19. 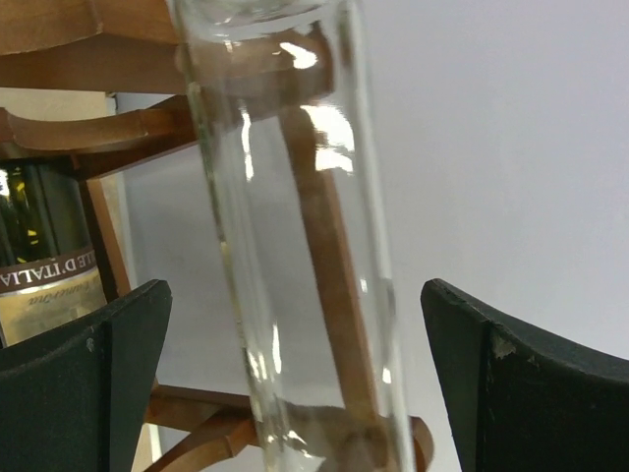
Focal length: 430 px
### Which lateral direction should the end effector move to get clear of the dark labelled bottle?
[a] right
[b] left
[a]

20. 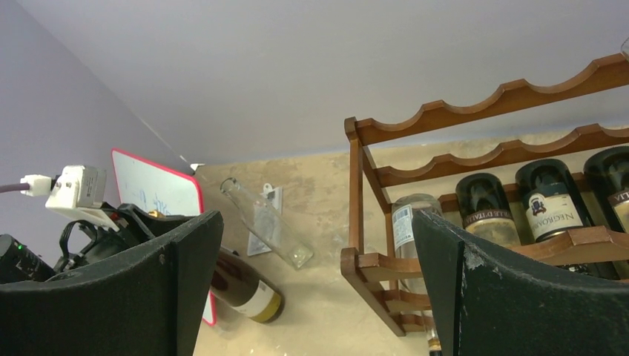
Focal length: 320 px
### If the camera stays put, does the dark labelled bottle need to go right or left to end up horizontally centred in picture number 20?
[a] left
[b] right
[a]

